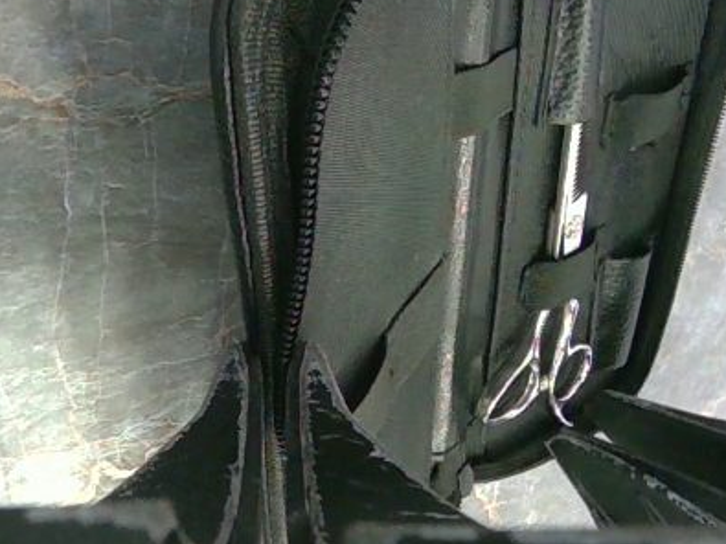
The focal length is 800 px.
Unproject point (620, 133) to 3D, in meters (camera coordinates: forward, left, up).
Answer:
(0.260, -0.080, 0.044)

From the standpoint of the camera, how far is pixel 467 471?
0.29 m

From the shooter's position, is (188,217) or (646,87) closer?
(188,217)

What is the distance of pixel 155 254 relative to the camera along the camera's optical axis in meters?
0.17

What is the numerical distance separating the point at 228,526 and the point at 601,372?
10.66 inches

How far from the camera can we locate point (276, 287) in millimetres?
150

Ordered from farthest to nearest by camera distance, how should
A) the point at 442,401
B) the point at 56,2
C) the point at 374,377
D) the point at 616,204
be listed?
the point at 616,204
the point at 442,401
the point at 374,377
the point at 56,2

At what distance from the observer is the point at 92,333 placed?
0.16 meters

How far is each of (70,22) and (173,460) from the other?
83mm

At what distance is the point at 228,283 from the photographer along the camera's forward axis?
18.4 centimetres

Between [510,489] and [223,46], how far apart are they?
0.25 meters

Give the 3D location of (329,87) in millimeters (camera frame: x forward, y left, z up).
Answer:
(159, 7, 37)

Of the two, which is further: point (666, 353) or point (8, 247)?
point (666, 353)

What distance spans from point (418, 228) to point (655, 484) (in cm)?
13.0

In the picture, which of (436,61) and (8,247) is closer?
(8,247)

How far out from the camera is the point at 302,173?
0.521ft

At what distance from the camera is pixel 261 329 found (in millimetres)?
147

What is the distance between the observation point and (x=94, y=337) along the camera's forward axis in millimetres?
164

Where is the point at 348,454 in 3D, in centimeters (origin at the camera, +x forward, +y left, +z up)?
(9.3, 0.2, -2.1)

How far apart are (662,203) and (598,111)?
0.233 feet

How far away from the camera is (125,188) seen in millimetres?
154

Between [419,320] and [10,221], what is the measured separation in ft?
0.39

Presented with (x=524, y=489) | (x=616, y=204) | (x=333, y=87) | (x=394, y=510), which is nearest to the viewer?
(x=394, y=510)
